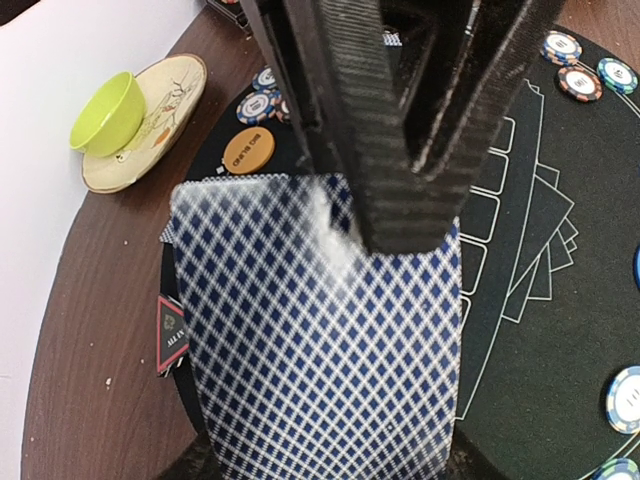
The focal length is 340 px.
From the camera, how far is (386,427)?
0.066 meters

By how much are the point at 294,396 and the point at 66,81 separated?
462 mm

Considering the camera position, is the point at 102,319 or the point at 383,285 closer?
the point at 383,285

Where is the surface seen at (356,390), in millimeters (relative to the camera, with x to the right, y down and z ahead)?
(6, 29, 66)

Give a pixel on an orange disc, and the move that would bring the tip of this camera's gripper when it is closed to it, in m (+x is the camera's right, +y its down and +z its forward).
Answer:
(248, 150), offset (-0.070, -0.138, 0.181)

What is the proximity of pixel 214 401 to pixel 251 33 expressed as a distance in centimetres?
42.7

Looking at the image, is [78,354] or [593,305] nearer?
[593,305]

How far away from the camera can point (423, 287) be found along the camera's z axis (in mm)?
67

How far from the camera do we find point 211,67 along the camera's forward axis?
13.94 inches

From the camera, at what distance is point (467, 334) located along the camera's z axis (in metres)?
0.183

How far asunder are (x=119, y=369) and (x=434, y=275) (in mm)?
302

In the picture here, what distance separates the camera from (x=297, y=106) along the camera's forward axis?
7.2cm

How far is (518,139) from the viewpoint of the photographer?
8.28 inches

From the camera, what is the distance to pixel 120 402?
0.243 metres

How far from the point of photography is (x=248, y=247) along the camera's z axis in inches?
2.45

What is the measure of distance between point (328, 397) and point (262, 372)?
15mm

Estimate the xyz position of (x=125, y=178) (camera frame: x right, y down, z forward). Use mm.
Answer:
(-210, -74, 300)
